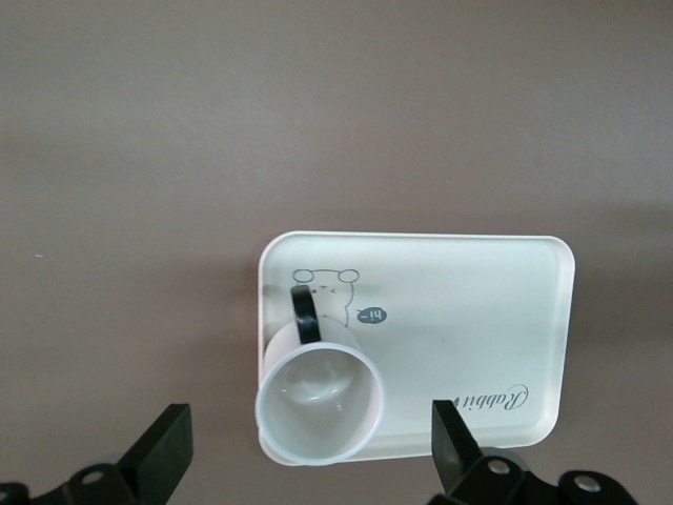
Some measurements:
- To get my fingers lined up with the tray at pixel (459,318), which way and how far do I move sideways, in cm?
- Around 12.6 centimeters to the right.
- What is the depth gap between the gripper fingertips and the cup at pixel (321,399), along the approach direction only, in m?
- It's 0.195 meters.
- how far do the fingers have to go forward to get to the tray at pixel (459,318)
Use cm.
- Around 23.4 centimeters forward.
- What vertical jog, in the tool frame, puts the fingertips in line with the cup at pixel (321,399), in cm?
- It's 8.3 centimeters down.
